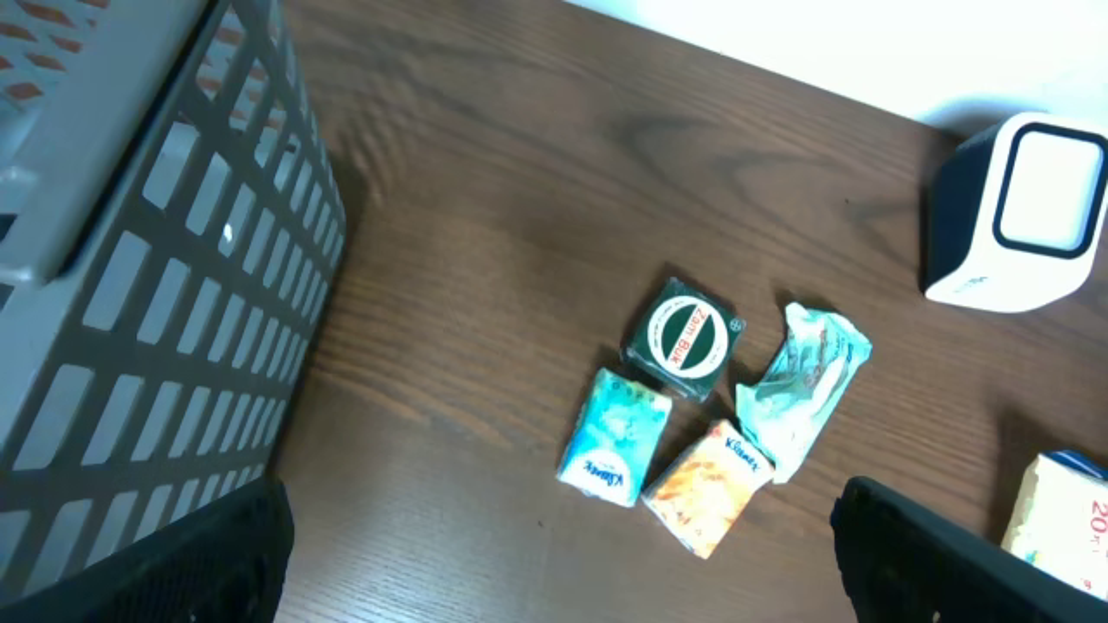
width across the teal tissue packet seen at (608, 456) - 49 mm
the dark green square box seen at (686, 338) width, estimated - 63 mm
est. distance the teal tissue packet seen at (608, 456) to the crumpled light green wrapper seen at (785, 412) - 118 mm
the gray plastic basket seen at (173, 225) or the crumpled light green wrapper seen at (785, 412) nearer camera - The gray plastic basket
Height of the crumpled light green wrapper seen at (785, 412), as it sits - 41 mm
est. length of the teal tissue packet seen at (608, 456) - 75 mm
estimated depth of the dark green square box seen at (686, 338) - 378 mm
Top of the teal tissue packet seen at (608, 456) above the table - 32 mm
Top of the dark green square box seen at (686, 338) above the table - 27 mm
